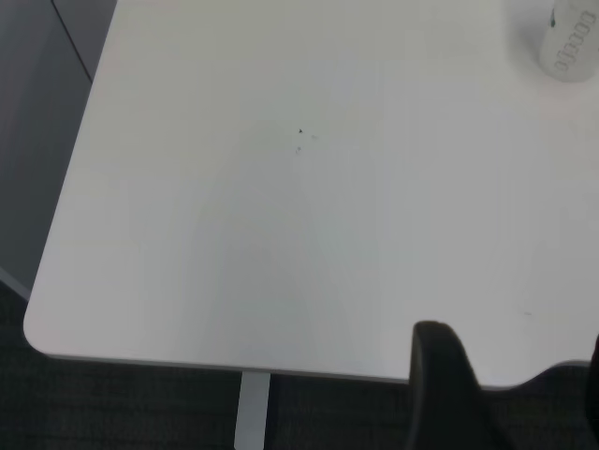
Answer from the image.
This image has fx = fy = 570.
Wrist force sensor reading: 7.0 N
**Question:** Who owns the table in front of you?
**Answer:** I can't tell who owns the table from a photo.

**Question:** How far does the camera sit from the cup at pixel (566, 42)? Roughly is fine.
**Answer:** 554 mm

**Question:** Let me know the depth of the spot at pixel (68, 58). Roughly is fine.
**Answer:** 1050 mm

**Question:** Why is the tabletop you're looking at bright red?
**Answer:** The tabletop isn't red; it's white.

**Question:** Depth to the spot at pixel (52, 96), please. Roughly is fine.
**Answer:** 1009 mm

**Question:** How far away from the viewer does the spot at pixel (569, 266) sit? Roughly is fine.
**Answer:** 507 mm

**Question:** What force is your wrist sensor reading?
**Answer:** My wrist force sensor reads 7.0 N.

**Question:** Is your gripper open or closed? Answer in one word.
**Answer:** Open

